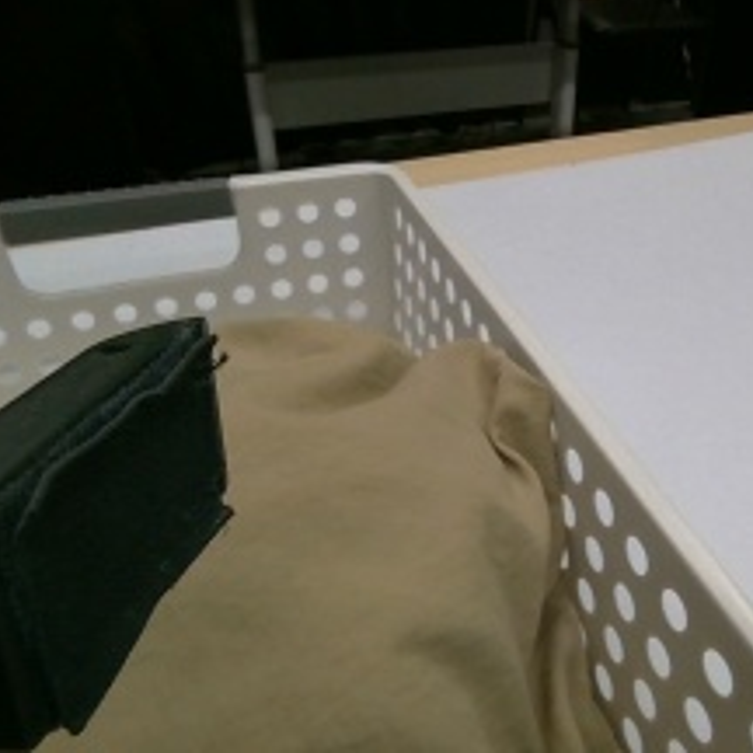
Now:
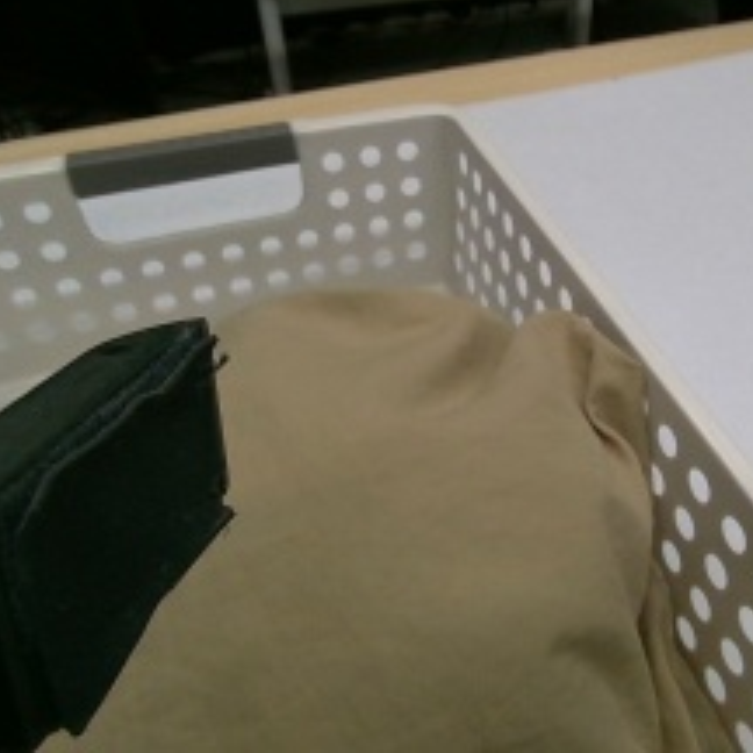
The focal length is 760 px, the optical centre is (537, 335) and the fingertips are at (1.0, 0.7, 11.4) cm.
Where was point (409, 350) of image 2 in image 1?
[309, 371]
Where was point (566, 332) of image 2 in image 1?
[476, 360]
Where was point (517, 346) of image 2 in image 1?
[419, 368]
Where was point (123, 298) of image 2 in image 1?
[50, 350]
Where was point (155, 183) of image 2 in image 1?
[88, 233]
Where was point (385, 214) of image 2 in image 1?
[323, 271]
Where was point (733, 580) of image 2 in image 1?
[639, 608]
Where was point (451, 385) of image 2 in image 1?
[342, 401]
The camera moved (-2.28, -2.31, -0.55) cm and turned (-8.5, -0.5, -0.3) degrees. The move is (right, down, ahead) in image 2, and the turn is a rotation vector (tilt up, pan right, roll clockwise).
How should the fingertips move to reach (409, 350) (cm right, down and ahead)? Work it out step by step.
In image 1: (309, 371)
Lens distortion: small
With the camera's turn undone = (309, 371) rotated by (8.5, 0.5, 0.3) degrees = (315, 257)
Parallax in x = 315 - 409 = -94 px
Pixels from centre = 315 - 537 = -222 px
Depth = (focal length * move right - pixels from centre * move ahead) / parallax = (760 * (-2.28) - (-222) * (-0.55)) / (-94) = (-1732.8 - 122.1) / (-94) = -1854.9 / (-94) = 19.7 cm
Right of the camera = (x - centre x) * depth / focal length = (409 - 537) * 19.7 / 760 = -3.3 cm
Down from the camera = (y - centre y) * depth / focal length = (350 - 335) * 19.7 / 760 = 0.4 cm
From the fingertips = (right, down, depth) - fingertips = (-3.3, 0.4, 19.7) - (1.0, 0.7, 11.4) = (-4.3, -0.3, 8.3) cm
Would closing now pinch that exact spot? no
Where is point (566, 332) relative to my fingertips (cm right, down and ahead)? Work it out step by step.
In image 1: (476, 360)
Lens distortion: small
With the camera's turn undone = (476, 360) rotated by (8.5, 0.5, 0.3) degrees = (482, 247)
Parallax in y = 247 - 332 = -85 px
Pixels from centre = 247 - 335 = -88 px
Depth = (focal length * move down - pixels from centre * move ahead) / parallax = (760 * (-2.31) - (-88) * (-0.55)) / (-85) = (-1755.6 - 48.4) / (-85) = -1804 / (-85) = 21.2 cm
Right of the camera = (x - centre x) * depth / focal length = (566 - 537) * 21.2 / 760 = 0.8 cm
Down from the camera = (y - centre y) * depth / focal length = (332 - 335) * 21.2 / 760 = -0.1 cm
From the fingertips = (right, down, depth) - fingertips = (0.8, -0.1, 21.2) - (1.0, 0.7, 11.4) = (-0.2, -0.8, 9.8) cm
Would closing now pinch that exact spot? no
